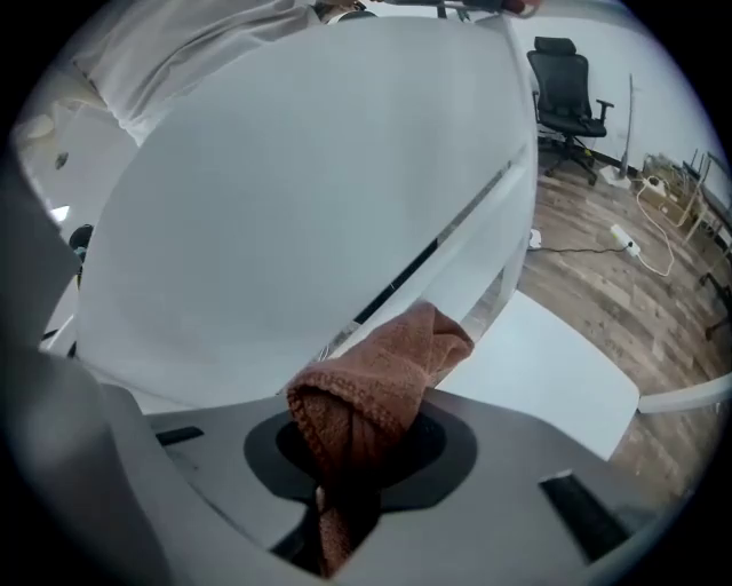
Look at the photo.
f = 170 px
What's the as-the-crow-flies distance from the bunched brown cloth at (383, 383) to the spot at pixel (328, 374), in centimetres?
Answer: approx. 2.3 cm
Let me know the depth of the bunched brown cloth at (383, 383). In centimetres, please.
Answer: approx. 6.7 cm
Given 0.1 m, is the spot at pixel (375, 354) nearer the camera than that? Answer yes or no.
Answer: yes
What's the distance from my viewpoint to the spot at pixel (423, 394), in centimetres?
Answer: approx. 7.7 cm
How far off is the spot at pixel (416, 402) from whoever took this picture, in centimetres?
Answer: approx. 6.8 cm
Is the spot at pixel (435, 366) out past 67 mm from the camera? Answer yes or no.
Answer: yes
